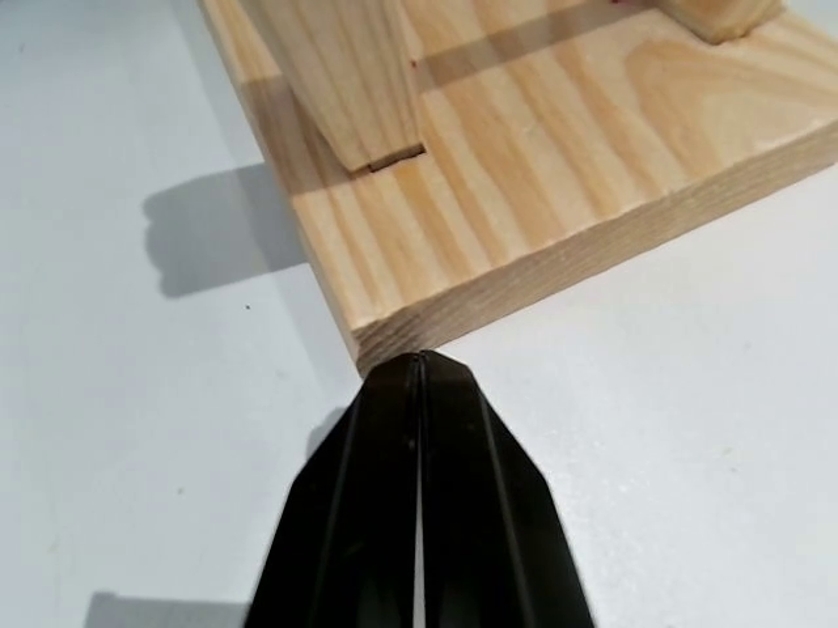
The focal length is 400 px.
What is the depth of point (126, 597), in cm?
8.7
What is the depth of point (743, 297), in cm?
10.6
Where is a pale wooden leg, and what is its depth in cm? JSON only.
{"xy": [338, 49], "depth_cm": 6.9}
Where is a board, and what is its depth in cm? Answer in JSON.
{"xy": [589, 131], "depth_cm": 10.0}
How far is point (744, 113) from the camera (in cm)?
9.9
